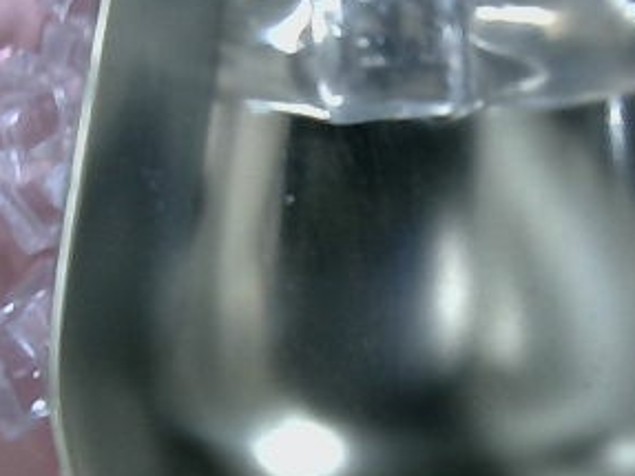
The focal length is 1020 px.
From where the picture was taken, point (76, 461) is about 12.6 centimeters away.
The distance between the lens and point (142, 167) is 14.1 centimeters.
Point (189, 45) lies at roughly 14.9 centimeters from the camera.
The camera is separated from point (144, 357) by 13.6 centimeters.
Point (547, 63) has a depth from the camera of 15.2 centimeters.
